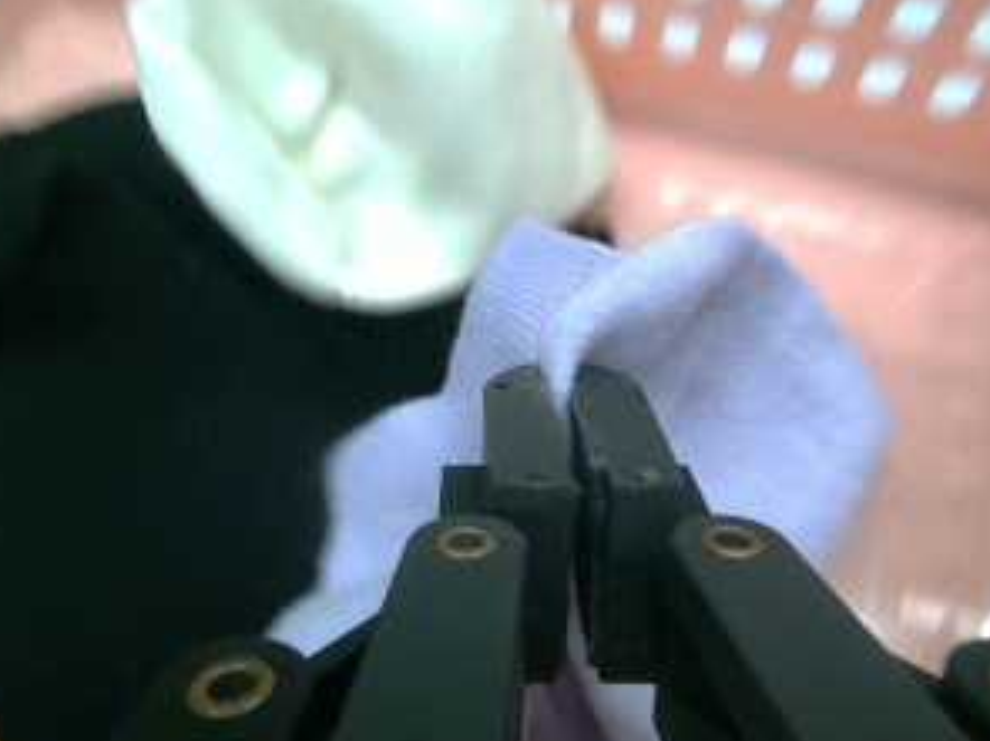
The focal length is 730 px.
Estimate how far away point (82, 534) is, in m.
0.120
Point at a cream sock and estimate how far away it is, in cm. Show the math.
Position in the image: (364, 142)
Edge pixels: (169, 150), (609, 150)
Size in the image = 609 - 169 = 440 px
True size ~ 8.8 cm
Depth = focal length * true size / size in the image = 730 * 8.8 / 440 = 14.6 cm
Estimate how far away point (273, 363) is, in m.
0.146
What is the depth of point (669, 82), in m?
0.175
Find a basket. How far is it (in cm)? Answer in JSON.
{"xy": [968, 209], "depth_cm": 16.5}
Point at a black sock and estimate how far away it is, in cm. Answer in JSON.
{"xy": [41, 430], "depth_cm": 13.9}
